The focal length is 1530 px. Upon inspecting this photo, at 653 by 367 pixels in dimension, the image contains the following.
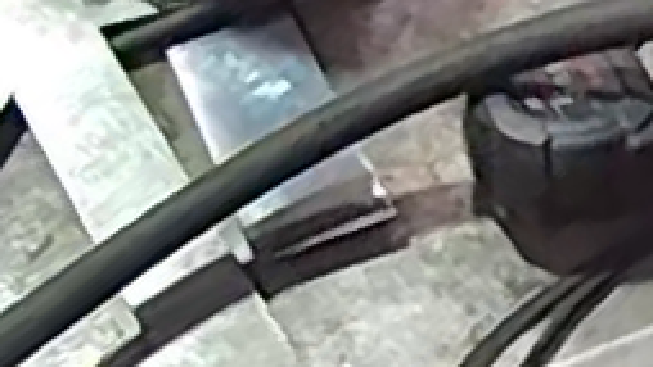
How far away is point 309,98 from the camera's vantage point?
55.0cm

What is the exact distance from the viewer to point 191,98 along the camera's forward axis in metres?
0.569

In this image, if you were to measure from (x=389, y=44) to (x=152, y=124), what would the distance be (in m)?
0.098

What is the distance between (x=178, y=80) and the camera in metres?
0.574

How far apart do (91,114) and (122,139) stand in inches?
0.63

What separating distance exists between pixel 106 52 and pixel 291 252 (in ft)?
0.372

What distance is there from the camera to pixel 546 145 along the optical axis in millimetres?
486

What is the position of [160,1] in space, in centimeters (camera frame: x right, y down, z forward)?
(-6.4, -7.0, 58.2)

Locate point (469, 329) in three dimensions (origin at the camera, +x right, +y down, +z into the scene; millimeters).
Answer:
(46, 48, 505)

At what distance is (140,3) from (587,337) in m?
0.211

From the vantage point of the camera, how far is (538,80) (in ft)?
1.670

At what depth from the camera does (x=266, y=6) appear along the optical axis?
0.583 m

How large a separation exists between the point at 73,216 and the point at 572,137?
0.176m

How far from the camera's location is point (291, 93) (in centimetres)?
55.2

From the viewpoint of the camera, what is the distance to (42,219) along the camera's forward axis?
539 mm

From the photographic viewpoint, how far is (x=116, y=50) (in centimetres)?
57.5

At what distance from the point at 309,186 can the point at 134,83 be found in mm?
88

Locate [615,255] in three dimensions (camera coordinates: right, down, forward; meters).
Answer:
(0.096, 0.024, 0.513)
